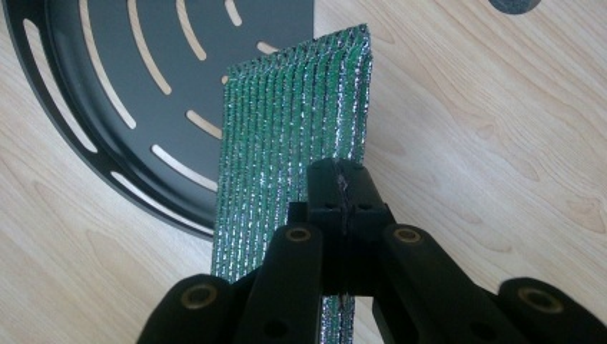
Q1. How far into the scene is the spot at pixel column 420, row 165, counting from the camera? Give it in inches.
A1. 9.9 inches

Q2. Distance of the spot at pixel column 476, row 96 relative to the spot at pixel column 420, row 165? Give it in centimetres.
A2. 7.3 centimetres

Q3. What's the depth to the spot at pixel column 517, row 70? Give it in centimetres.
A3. 25.2 centimetres

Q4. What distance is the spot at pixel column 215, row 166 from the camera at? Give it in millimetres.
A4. 253 millimetres

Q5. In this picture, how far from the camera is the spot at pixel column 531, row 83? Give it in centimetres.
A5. 25.2 centimetres

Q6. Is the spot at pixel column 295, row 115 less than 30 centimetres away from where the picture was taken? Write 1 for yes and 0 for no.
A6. 1

